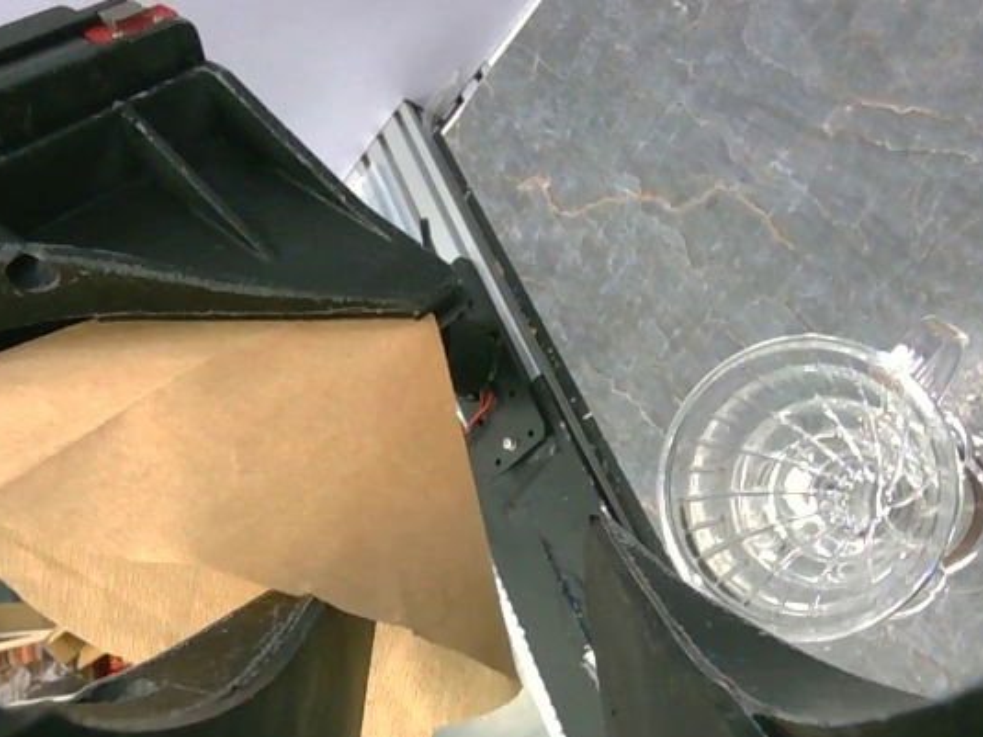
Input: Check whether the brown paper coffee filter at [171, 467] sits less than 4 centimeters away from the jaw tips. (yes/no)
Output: no
